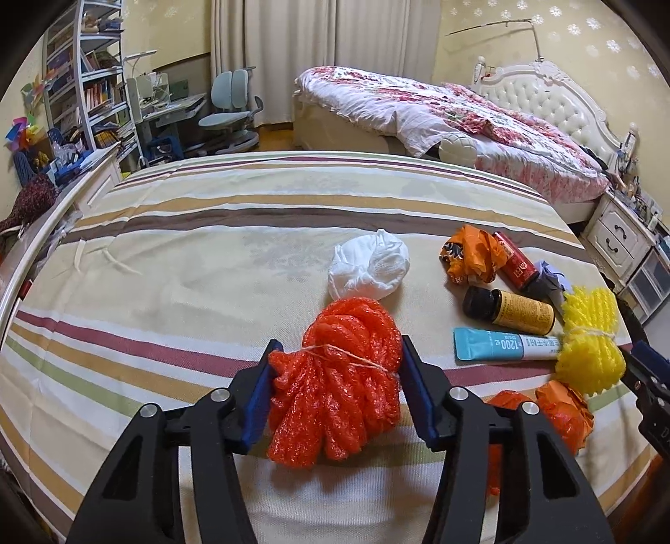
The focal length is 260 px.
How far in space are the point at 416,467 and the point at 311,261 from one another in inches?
5.96

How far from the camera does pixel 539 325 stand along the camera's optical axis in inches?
5.30

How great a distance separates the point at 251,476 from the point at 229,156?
15.65 inches

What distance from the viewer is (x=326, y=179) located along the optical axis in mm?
278

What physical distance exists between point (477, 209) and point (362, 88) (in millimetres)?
1024

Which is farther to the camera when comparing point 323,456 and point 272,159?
point 272,159

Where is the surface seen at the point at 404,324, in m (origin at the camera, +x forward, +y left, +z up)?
(0.154, -0.041, -0.027)

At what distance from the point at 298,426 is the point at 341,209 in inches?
7.69

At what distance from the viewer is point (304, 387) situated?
9.2cm

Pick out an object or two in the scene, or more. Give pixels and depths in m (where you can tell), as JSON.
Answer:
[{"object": "white wad", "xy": [369, 265], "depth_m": 0.138}, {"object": "striped bed", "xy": [209, 260], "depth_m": 0.186}, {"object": "red foam net", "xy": [335, 384]}]

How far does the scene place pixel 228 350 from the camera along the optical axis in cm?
13.7

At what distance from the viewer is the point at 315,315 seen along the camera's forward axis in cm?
15.7

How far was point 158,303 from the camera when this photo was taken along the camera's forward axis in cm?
15.5

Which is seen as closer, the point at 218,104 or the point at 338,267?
the point at 338,267

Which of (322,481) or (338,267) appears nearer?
(322,481)

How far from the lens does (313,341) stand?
10.2cm

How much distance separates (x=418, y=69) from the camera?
7.159 ft

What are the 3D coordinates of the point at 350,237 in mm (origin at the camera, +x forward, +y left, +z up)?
(209, -10, 36)
